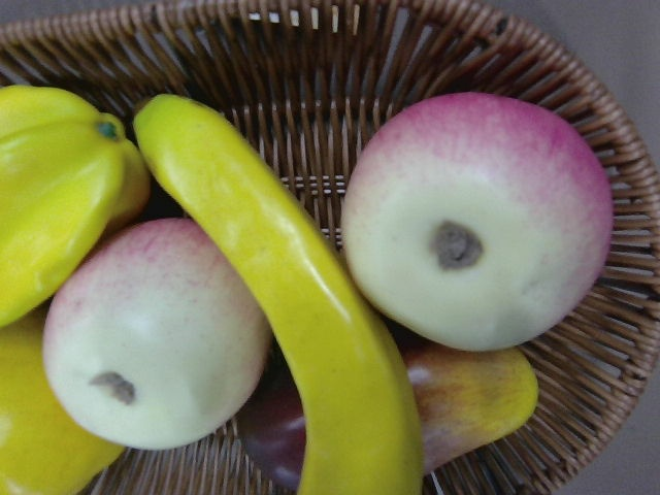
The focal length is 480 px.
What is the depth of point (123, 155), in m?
0.158
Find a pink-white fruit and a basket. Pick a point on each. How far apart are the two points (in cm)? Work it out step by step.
Pink-white fruit: pixel (477, 210), depth ~ 12.2 cm
Basket: pixel (307, 74), depth ~ 17.2 cm
Offset in the image plane ~ 7.0 cm
Depth offset = 17.2 - 12.2 = 5.0 cm
Straight-line distance = sqrt(offset in the image plane**2 + depth offset**2) = sqrt(7.0**2 + 5.0**2) = 8.6 cm
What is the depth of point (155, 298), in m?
0.149
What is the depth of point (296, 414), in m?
0.178
